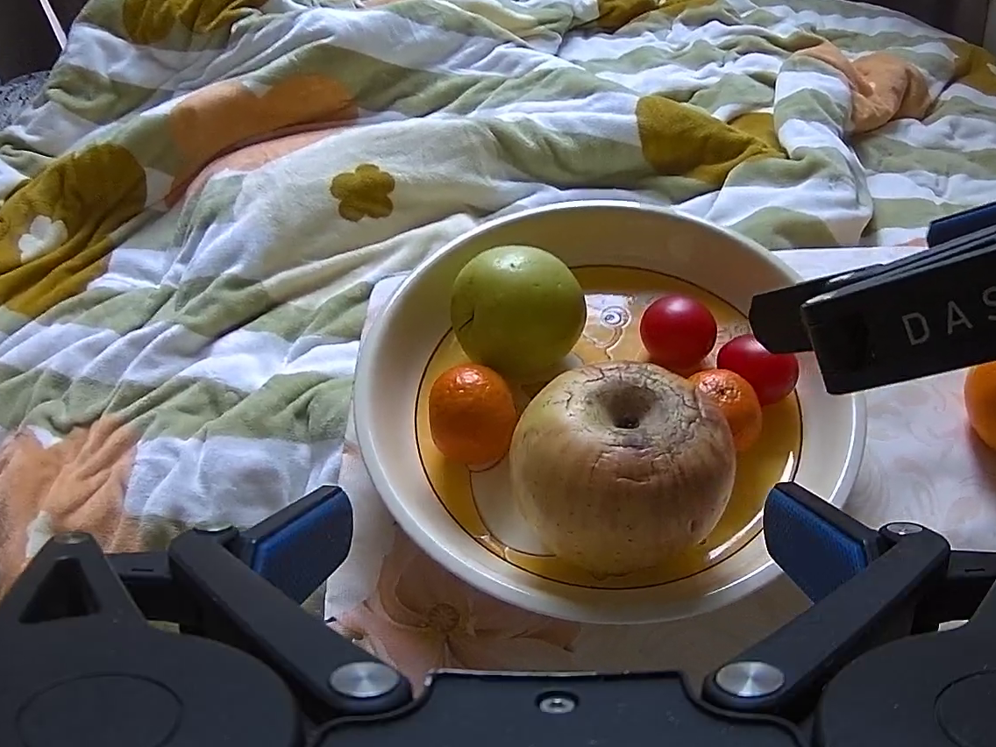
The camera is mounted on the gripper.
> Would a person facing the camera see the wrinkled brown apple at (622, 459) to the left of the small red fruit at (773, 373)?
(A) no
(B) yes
A
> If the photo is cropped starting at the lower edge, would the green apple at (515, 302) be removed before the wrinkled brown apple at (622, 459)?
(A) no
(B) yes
A
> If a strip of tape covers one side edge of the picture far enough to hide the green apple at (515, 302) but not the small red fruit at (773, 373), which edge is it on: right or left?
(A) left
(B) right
A
